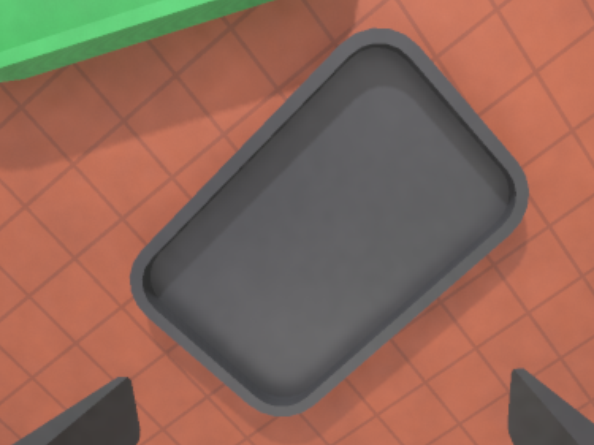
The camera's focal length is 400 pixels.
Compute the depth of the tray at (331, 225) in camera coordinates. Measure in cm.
approximately 25.7 centimetres

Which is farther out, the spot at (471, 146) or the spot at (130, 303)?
the spot at (130, 303)

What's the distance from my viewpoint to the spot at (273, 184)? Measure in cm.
approximately 25.7 centimetres

